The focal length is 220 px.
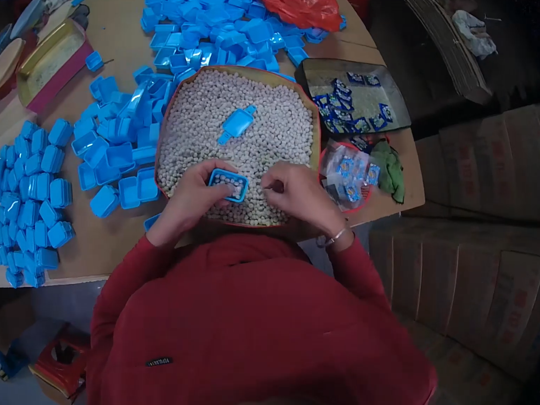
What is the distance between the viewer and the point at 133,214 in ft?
1.198

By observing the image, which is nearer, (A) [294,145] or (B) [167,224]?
(B) [167,224]

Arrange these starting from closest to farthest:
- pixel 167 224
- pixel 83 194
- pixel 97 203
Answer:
pixel 167 224
pixel 97 203
pixel 83 194

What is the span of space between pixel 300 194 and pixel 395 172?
0.325m

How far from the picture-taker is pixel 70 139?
321 millimetres

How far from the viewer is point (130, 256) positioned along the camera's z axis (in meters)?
0.259

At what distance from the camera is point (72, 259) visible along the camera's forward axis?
31.7 centimetres

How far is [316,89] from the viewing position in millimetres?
459

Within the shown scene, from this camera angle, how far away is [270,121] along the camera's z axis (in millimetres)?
410

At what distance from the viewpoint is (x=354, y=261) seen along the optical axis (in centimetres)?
33.3

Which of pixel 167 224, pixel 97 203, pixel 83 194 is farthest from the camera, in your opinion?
pixel 83 194

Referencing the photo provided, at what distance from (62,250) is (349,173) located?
2.189 ft

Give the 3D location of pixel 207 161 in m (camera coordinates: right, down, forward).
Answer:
(-0.092, -0.061, 0.311)

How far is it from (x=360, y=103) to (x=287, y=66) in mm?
204

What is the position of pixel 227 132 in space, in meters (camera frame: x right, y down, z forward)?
(-0.078, -0.134, 0.389)

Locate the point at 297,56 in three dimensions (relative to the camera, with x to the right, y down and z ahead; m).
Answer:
(0.079, -0.356, 0.440)

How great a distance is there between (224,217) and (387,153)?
41.5cm

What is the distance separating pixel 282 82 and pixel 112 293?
50.2 cm

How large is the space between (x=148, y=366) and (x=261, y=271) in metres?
0.179

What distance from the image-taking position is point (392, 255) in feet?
3.691

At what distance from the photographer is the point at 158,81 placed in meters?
0.337
